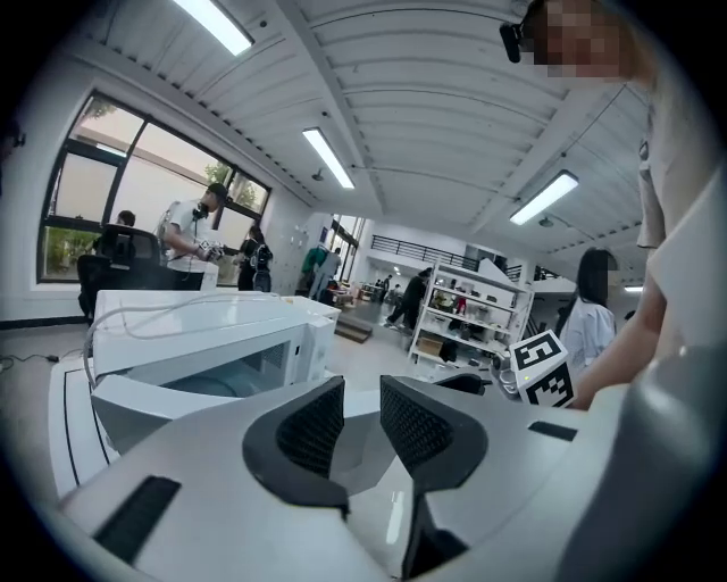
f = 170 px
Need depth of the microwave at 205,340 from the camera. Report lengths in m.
0.18 meters
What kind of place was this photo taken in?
It looks like a busy indoor workshop or lab with a white corrugated ceiling and large windows.
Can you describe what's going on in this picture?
A gripper with black textured jaws is in the foreground, in front of a white microwave-like appliance with its door open. Several people are standing or working around a bright room with big windows on the left and a white shelving unit further back. On the right, someone stands close to the camera, near a cube with black-and-white square markers.
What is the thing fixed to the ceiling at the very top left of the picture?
It's a bright, long rectangular ceiling light.
